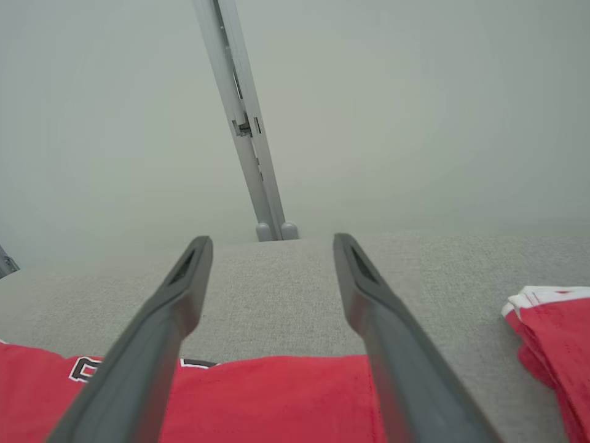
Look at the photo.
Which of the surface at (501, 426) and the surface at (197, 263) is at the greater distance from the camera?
The surface at (501, 426)
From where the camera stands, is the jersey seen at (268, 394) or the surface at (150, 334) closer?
The surface at (150, 334)
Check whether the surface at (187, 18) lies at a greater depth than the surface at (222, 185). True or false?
False
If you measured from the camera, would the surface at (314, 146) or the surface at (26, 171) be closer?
The surface at (314, 146)
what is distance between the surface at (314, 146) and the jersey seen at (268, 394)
21.0 inches
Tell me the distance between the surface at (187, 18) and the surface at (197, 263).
26.3 inches
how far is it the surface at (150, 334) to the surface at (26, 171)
42.4 inches
